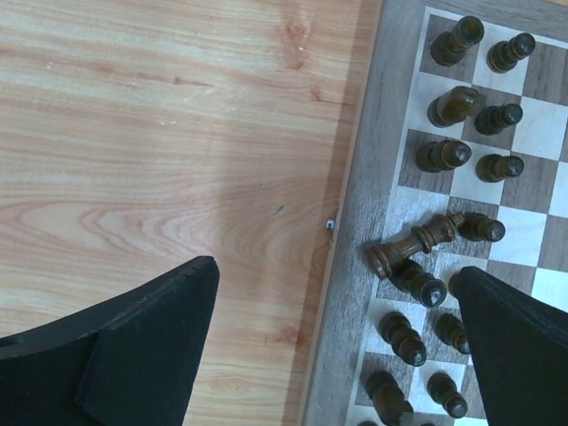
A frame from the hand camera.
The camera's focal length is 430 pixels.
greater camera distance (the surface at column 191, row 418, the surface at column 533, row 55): the surface at column 191, row 418
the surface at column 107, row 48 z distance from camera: 0.24 meters
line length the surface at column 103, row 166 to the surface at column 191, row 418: 0.15 meters
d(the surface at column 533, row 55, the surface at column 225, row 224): 0.19 meters
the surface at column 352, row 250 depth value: 0.22 meters
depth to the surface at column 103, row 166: 0.24 meters
